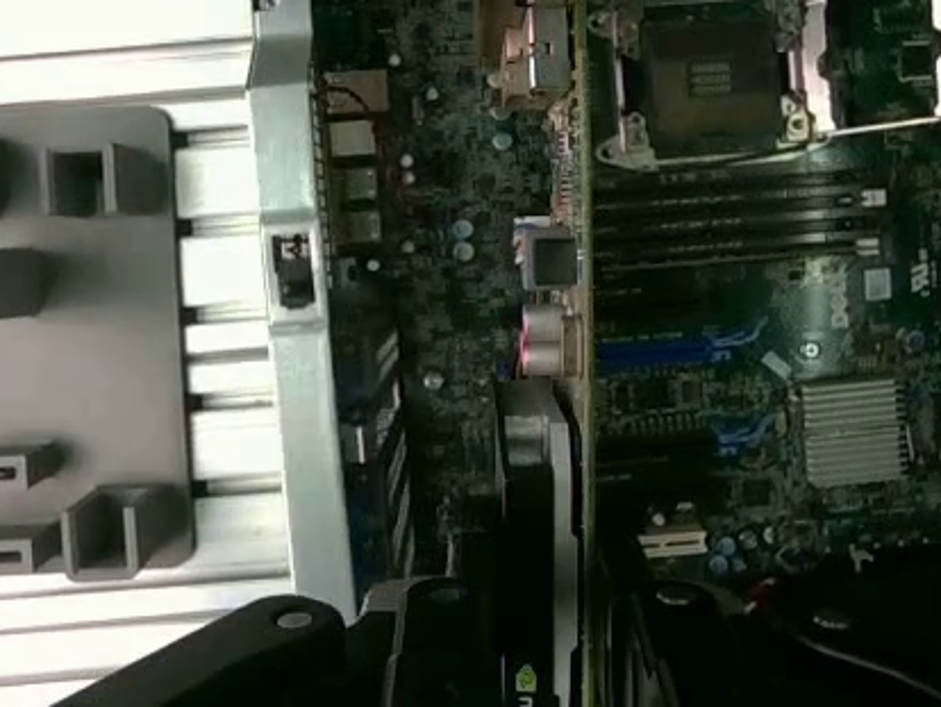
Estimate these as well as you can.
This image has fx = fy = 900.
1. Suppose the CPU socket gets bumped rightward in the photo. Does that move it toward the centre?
no
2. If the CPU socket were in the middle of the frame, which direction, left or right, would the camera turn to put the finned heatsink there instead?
right
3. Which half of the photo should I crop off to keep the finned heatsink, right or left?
left
